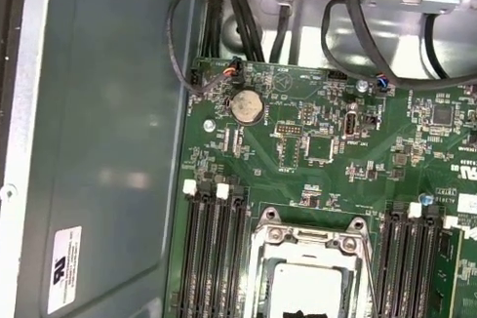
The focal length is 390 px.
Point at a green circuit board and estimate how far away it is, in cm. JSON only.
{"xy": [443, 145], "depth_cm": 24.1}
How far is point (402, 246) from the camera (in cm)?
23.9
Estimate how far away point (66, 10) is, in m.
0.127
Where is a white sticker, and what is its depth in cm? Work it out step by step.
Pixel: (63, 272)
Opposite edges: (60, 307), (68, 228)
Apparent span = sqrt((68 - 60)**2 + (307 - 228)**2) = 79 px
Real span ~ 3.0 cm
Depth = focal length * real span / apparent span = 390 * 3.0 / 79 = 14.8 cm
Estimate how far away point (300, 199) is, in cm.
24.6
